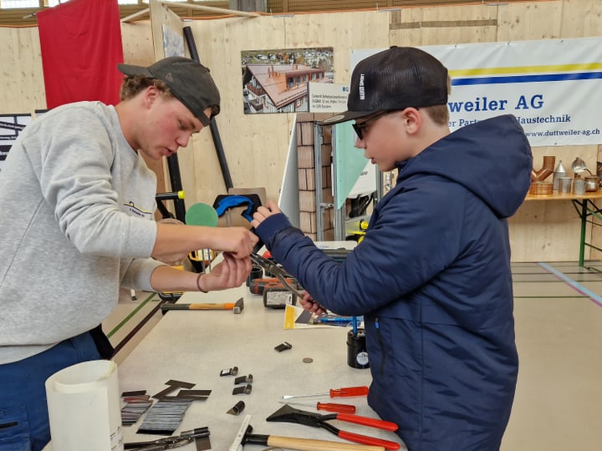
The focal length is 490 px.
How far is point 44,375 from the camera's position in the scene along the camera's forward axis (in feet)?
3.87

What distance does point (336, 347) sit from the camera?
1.57m

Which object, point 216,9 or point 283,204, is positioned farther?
point 216,9

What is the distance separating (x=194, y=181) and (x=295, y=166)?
3357 millimetres

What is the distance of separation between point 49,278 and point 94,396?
14.7 inches

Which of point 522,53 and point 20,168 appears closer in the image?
point 20,168

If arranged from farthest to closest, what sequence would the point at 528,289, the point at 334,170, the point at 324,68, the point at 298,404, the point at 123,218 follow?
the point at 324,68
the point at 528,289
the point at 334,170
the point at 298,404
the point at 123,218

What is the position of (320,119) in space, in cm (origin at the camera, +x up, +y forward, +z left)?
(56, 255, -10)

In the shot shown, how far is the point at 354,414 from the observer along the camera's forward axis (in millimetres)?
1160

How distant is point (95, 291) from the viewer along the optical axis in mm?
1155

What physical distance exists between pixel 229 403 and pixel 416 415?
1.54 ft

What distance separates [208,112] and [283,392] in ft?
2.50

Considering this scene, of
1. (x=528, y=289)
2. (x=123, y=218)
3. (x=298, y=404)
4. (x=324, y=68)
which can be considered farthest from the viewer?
(x=324, y=68)

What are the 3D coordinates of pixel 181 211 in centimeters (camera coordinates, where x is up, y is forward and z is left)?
(13, 476, 116)

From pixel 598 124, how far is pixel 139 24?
5142 mm

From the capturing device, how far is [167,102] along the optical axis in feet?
3.97

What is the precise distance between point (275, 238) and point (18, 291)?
587 millimetres

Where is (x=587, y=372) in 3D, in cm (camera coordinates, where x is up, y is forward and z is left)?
(-90, 303, -176)

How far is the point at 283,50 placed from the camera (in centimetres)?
542

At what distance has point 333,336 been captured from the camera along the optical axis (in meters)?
1.68

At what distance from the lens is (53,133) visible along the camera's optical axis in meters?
1.03

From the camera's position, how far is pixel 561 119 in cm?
528

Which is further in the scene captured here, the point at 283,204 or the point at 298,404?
the point at 283,204
